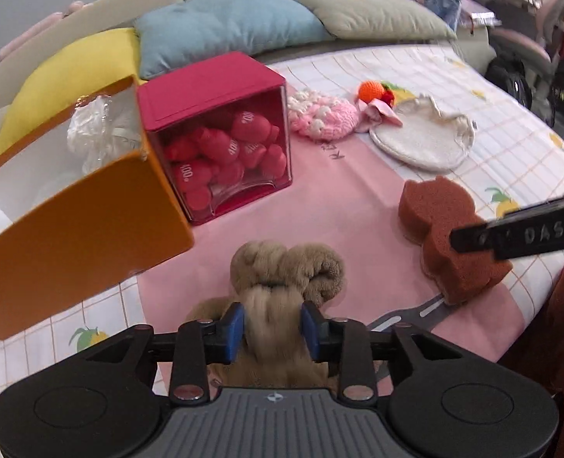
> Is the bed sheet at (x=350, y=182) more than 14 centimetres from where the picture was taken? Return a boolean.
true
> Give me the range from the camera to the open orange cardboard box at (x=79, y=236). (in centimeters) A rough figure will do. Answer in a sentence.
The open orange cardboard box at (x=79, y=236) sits about 19 centimetres away.
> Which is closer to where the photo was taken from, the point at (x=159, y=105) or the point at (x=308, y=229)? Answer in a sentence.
The closer one is the point at (x=159, y=105).
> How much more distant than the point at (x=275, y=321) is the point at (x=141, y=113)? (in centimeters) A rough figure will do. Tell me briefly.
Just about 8 centimetres.
